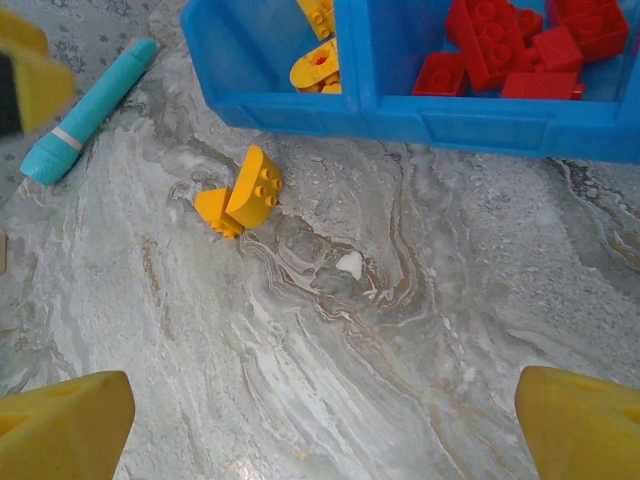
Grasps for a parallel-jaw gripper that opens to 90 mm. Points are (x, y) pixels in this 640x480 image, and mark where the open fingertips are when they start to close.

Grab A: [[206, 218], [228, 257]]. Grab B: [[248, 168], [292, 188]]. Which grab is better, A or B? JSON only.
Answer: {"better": "B", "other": "finger_hits_object"}

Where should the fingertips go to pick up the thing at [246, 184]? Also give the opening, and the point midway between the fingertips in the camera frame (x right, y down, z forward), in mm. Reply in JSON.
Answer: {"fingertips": [[209, 229], [289, 170]], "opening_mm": 88, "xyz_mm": [-62, -34, 337]}

